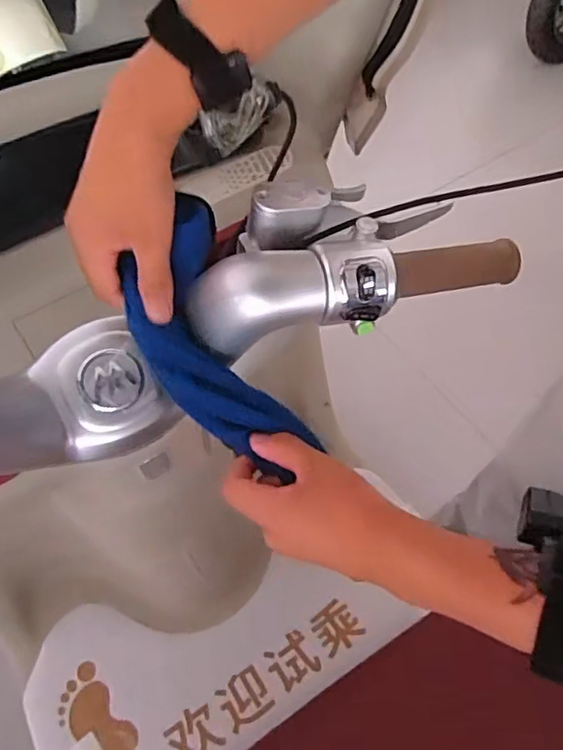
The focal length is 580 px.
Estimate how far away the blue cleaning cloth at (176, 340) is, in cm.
41.6
